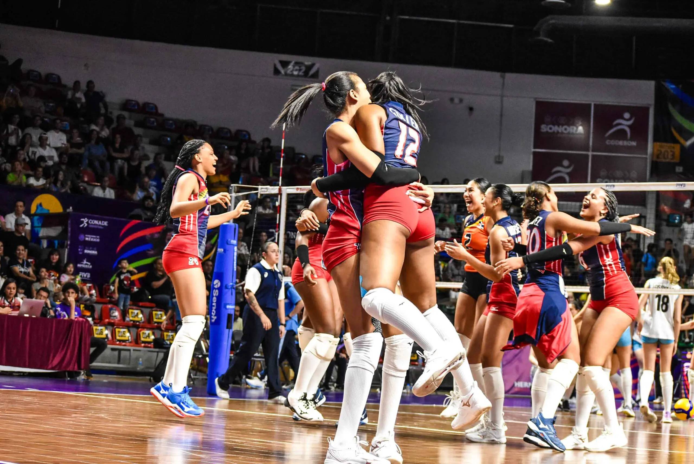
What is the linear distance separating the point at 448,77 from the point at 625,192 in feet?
20.5

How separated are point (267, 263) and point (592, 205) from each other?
191 inches

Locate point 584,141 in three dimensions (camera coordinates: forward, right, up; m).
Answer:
(23.09, 7.38, 2.82)

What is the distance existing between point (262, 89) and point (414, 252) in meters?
18.8

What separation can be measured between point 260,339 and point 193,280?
387 cm

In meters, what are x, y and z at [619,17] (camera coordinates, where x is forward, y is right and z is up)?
(20.47, 7.49, 5.91)

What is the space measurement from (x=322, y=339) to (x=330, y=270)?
2.74 metres

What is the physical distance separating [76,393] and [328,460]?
5026 millimetres

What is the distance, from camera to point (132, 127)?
20.1 m

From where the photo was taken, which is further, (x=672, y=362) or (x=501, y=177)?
(x=501, y=177)

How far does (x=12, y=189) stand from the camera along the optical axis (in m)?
14.1

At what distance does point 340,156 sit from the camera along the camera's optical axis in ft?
13.0

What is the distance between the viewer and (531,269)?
19.5 ft

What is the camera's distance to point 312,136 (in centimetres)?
2277

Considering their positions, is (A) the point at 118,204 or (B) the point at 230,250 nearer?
(B) the point at 230,250

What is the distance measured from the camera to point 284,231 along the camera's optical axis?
448 inches

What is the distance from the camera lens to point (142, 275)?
14102 millimetres

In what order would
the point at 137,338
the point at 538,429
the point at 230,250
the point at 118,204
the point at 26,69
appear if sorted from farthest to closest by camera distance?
the point at 26,69 → the point at 118,204 → the point at 137,338 → the point at 230,250 → the point at 538,429

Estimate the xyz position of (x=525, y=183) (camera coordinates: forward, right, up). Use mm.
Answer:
(22766, 5456, 1485)

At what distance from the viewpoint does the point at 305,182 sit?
2055 centimetres

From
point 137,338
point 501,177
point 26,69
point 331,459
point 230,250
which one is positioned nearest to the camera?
point 331,459

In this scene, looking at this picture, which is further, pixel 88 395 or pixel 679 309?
pixel 679 309

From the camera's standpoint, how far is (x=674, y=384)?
14.4 m
